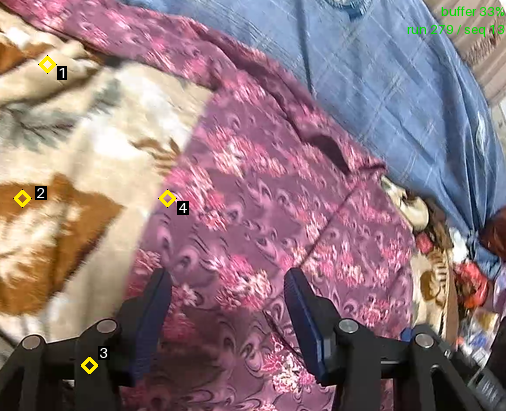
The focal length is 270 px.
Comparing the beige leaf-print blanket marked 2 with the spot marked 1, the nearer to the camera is the beige leaf-print blanket marked 2.
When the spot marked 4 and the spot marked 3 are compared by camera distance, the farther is the spot marked 4.
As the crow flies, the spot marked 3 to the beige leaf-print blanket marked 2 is 7.4 in.
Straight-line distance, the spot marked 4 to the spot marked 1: 8.4 in.
